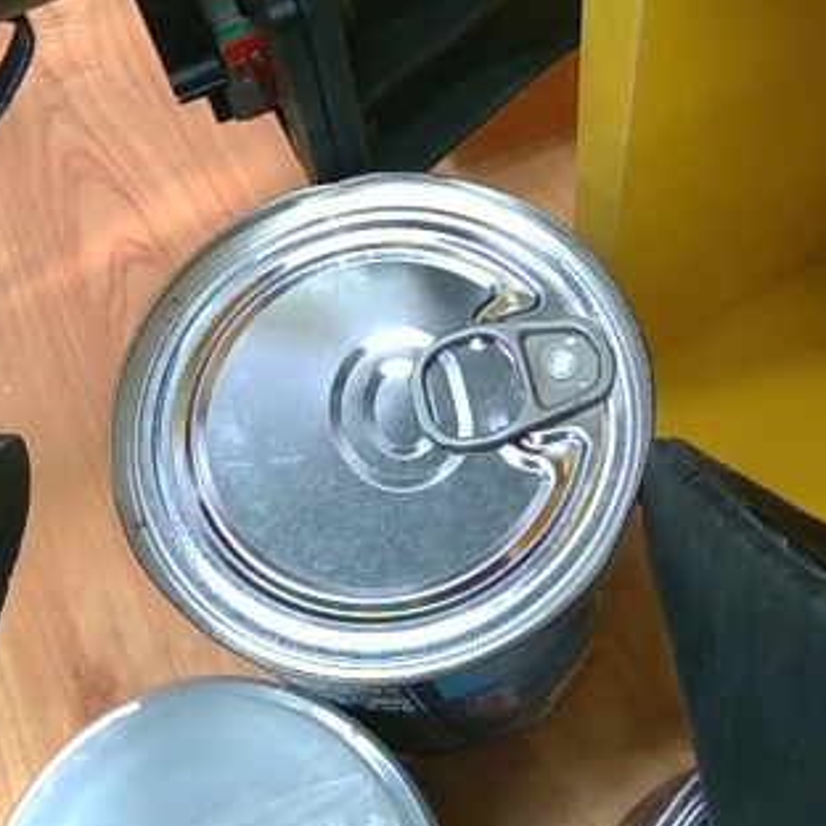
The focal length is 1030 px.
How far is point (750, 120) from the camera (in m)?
0.180
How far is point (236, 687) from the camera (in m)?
0.171
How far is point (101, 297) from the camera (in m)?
0.310
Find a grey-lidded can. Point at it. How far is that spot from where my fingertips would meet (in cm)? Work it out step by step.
Where the fingertips would meet: at (329, 465), depth ≈ 14.9 cm
Grey-lidded can: at (385, 427), depth ≈ 14.5 cm
Ahead = object depth − fingertip depth = 14.5 − 14.9 = -0.4 cm
Right of the fingertips ≈ 0.8 cm
Down from the fingertips ≈ -0.6 cm
Distance = √(ahead² + right² + down²) = √((-0.4)² + 0.8² + (-0.6)²) = 1.1 cm
